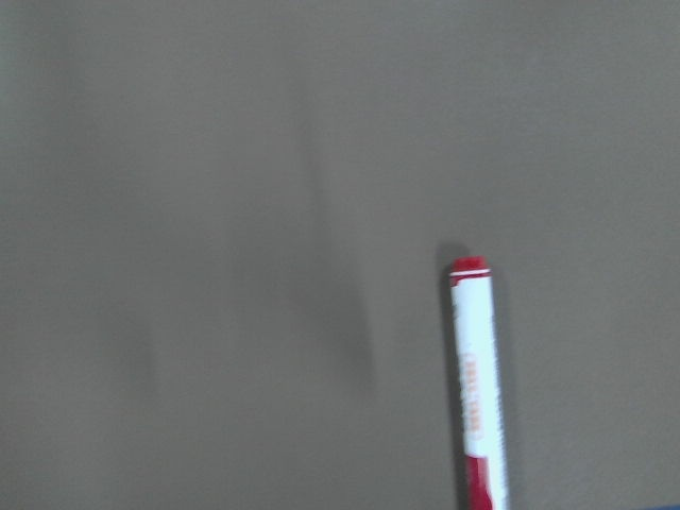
Prompt: Estimate the camera's range to the red pen. Give it in centimeters. Roughly is fine. If it isn't there, say "N/A".
Response: approx. 20 cm

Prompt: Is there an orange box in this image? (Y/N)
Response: N

Prompt: depth of point column 282, row 240
Give it in centimeters. Roughly is fine.
Response: approx. 21 cm

